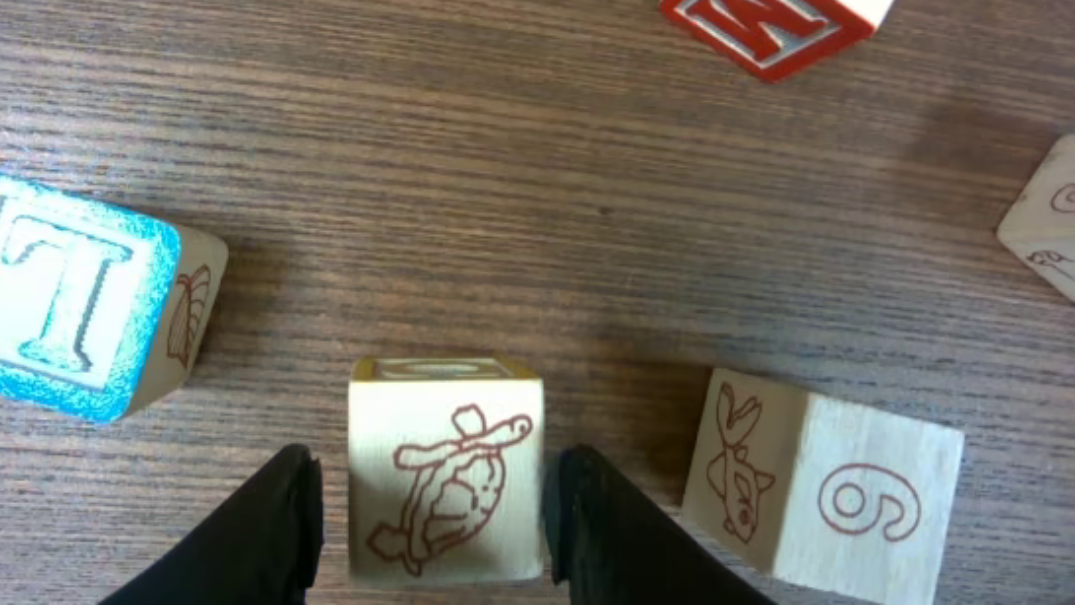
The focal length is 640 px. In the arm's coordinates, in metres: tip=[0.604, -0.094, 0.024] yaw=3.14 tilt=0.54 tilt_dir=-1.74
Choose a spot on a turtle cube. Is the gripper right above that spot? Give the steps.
Turtle cube: pixel (445, 499)
Where the gripper would land: (440, 478)
Error right in the image ≈ 0.000 m
Error up in the image ≈ -0.002 m
Image right, in the arm's axes = (cos(yaw), sin(yaw)) = (cos(3.14), sin(3.14)) = (-1.000, 0.002)
Image up, in the arm's axes = (-sin(yaw), cos(yaw)) = (-0.002, -1.000)
Move = error right * image right + error up * image up = 0.000 * (-1.000, 0.002) + (-0.002) * (-0.002, -1.000) = (0.000, 0.002) m
Goal = tip + move = (0.604, -0.094) + (0.000, 0.002) = (0.604, -0.092) m
Distance to move = sqrt(0.000^2 + 0.002^2) = 0.002 m
Lined up (within 0.02 m)? 0.002 < 0.02, so yes
